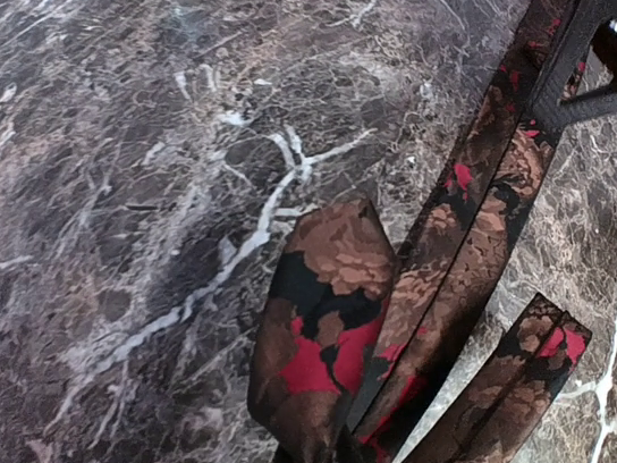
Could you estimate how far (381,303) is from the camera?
8.9 centimetres

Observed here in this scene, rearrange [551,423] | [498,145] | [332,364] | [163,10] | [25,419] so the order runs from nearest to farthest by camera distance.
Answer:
[332,364]
[25,419]
[551,423]
[498,145]
[163,10]

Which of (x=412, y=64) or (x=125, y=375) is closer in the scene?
(x=125, y=375)

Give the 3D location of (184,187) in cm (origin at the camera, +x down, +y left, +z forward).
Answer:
(-2.2, 6.2, 18.7)

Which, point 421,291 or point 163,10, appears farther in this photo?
point 163,10

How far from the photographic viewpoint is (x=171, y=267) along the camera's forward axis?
17.2 centimetres

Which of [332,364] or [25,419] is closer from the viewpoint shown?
[332,364]

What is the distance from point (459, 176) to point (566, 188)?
0.281ft

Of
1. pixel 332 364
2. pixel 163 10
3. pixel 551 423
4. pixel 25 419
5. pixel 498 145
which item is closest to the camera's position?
pixel 332 364

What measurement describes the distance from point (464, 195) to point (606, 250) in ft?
0.375

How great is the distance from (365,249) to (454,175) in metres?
0.135

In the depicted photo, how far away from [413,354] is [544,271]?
9.6cm

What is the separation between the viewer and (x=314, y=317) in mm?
83

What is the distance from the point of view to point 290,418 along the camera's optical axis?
76 mm

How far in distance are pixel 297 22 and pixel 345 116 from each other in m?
0.085

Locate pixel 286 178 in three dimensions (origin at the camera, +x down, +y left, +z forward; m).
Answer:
(-0.026, 0.011, 0.194)

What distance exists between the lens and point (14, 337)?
150 mm

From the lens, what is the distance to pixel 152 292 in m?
0.168

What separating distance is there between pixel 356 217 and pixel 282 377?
40 mm

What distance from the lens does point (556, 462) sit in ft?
0.506

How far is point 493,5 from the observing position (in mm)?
275

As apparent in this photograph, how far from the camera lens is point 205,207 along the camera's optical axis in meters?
0.184

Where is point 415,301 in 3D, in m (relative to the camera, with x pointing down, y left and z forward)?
(0.032, -0.049, 0.173)
